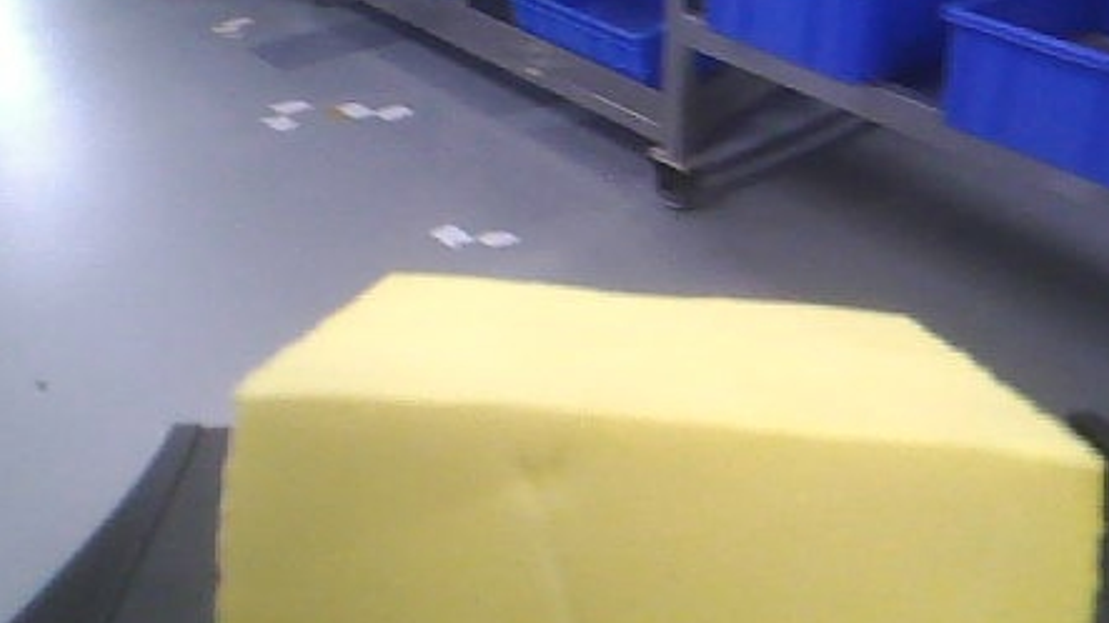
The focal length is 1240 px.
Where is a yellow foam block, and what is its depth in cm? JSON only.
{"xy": [649, 559], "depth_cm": 8.2}
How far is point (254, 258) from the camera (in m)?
2.05
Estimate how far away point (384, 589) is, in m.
0.08
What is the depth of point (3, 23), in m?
2.92
